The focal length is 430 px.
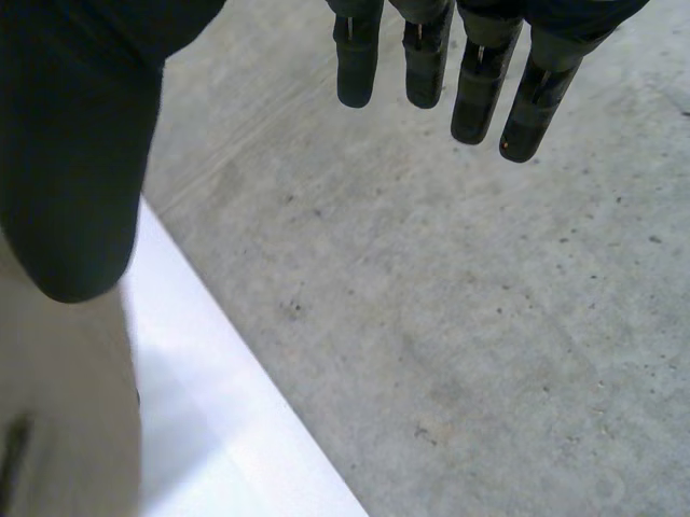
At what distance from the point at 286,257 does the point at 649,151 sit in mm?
435

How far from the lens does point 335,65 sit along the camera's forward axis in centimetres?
53.4

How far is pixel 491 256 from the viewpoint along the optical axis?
1.605 ft

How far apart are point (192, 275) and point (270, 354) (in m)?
0.136

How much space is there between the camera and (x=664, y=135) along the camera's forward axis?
0.473m

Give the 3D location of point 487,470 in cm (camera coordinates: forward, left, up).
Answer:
(47.2, -16.4, -24.1)

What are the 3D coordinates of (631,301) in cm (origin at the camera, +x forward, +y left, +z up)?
(46.5, -32.0, -5.1)

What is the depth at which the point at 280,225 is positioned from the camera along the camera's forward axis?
0.527m

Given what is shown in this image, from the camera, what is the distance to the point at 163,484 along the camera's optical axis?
0.299 metres

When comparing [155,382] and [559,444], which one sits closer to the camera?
[155,382]

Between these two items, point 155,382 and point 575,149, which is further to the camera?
point 575,149

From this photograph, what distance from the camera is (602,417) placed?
0.460 metres

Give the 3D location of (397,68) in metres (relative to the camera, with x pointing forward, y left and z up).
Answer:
(0.522, -0.069, 0.230)

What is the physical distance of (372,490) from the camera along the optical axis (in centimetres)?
48.8

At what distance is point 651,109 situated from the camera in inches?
18.78

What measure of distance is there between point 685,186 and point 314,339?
17.79 inches

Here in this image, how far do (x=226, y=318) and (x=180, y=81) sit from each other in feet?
1.051

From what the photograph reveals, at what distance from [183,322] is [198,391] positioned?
8.2 centimetres

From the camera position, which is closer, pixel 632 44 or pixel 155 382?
pixel 155 382

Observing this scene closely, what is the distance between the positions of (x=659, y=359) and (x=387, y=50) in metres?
0.472

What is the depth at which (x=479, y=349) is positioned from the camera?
1.586 ft
